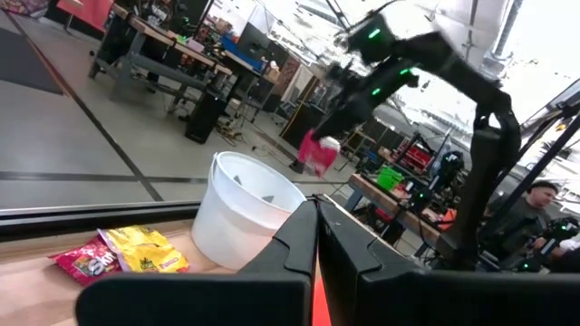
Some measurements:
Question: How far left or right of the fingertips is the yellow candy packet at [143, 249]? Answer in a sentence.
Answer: Centering the tool tip on the yellow candy packet at [143, 249] calls for a sideways translation of 0.173 meters to the left.

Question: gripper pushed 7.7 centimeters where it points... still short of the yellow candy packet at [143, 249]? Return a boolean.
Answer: true

